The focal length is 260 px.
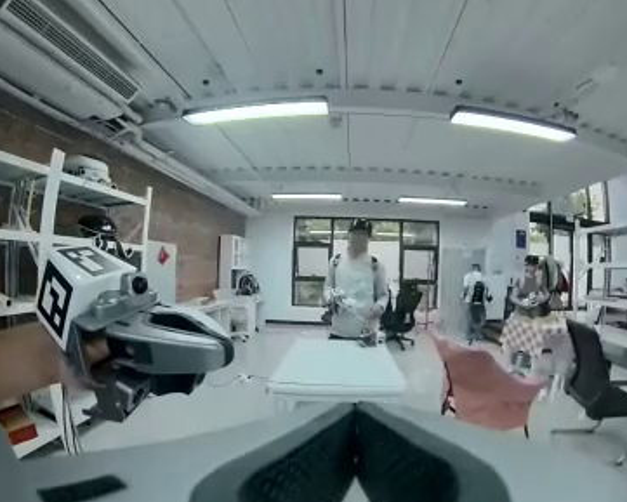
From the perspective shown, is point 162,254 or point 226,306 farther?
point 226,306

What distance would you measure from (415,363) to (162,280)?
3.239 m

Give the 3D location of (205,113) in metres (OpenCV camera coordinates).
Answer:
(-0.867, -1.082, 1.951)

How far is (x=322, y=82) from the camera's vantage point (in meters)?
2.094

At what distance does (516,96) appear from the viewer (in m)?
1.722

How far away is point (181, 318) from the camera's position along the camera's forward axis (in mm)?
230

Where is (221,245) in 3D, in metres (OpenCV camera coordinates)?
(-1.758, -0.112, 4.992)

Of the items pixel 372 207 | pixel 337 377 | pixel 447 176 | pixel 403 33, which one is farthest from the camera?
pixel 372 207

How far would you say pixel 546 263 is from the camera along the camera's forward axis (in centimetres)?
472.1

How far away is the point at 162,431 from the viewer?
1683 millimetres

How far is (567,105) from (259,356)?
4.655m

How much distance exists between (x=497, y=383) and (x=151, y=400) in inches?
112.91

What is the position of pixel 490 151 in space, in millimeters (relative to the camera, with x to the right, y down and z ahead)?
(2196, -1320, 2790)

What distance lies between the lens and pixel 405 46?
5.092 ft

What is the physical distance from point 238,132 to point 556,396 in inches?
180.37

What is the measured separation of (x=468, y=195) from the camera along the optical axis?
3.974m

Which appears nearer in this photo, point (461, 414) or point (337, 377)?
point (337, 377)

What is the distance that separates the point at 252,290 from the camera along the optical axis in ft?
17.288

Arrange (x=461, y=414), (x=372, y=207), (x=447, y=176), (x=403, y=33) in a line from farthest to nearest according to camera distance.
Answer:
(x=372, y=207)
(x=447, y=176)
(x=403, y=33)
(x=461, y=414)

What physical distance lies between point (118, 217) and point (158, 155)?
0.807 m

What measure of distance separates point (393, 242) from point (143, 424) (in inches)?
187.90

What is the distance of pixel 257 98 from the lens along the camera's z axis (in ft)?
7.375

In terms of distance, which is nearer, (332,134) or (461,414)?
(461,414)
